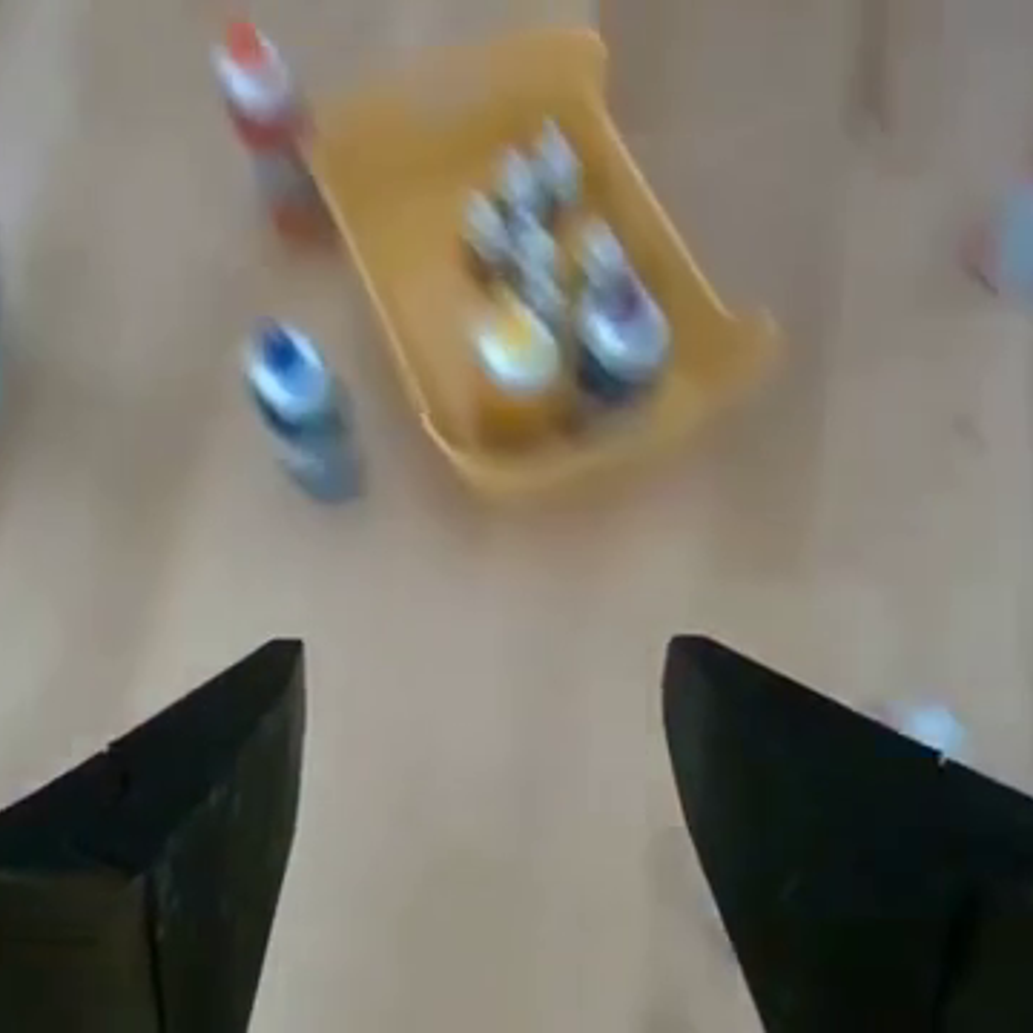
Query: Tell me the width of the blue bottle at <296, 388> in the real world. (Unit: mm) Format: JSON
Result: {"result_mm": 34}
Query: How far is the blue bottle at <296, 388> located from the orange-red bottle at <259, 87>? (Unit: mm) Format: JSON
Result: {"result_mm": 150}
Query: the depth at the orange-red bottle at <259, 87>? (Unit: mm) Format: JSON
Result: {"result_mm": 406}
